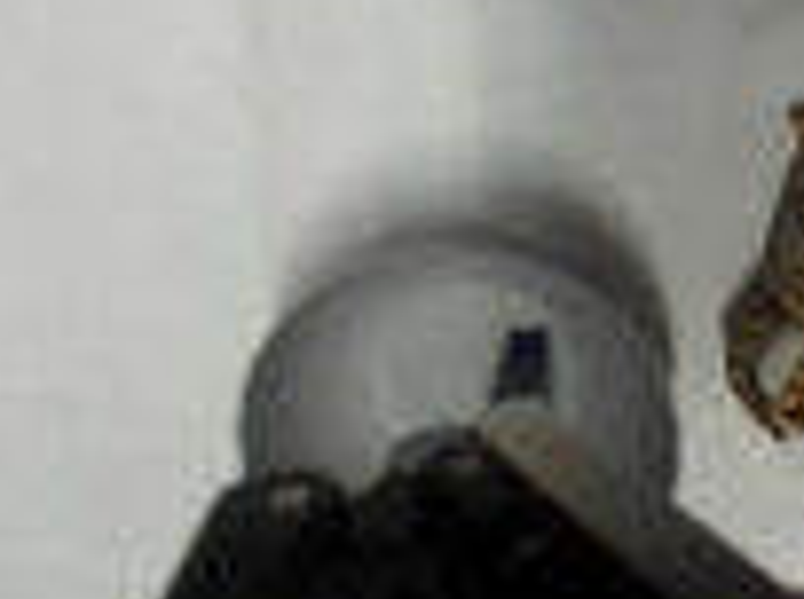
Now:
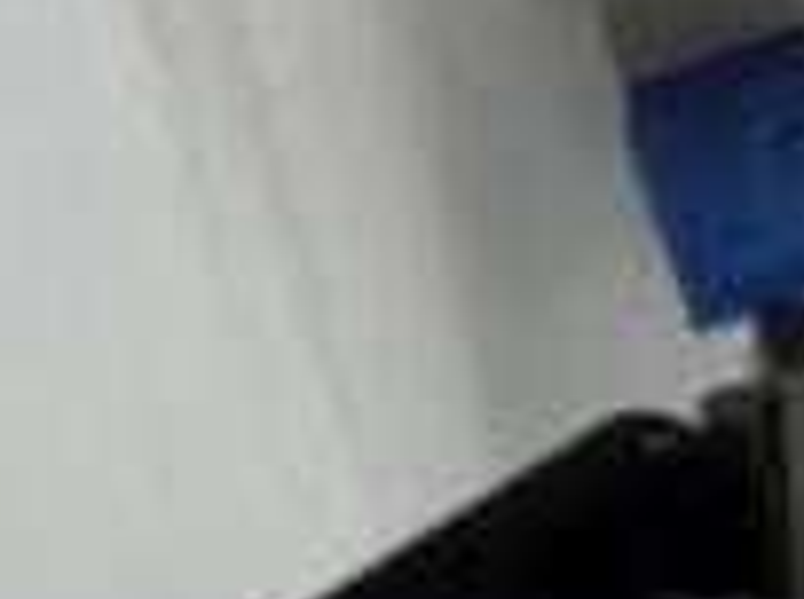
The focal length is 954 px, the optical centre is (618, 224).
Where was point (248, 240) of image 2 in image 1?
out of view
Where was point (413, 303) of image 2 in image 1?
out of view
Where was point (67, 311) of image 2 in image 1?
out of view
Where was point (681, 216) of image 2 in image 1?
out of view
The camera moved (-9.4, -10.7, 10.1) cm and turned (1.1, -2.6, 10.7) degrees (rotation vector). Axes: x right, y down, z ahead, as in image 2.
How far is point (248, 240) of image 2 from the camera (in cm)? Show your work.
Same point in image 1: out of view, so can't triangulate
Depth by eye ≈ 27.7 cm
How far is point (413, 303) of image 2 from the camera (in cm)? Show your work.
Same point in image 1: out of view, so can't triangulate
Depth by eye ≈ 28.4 cm
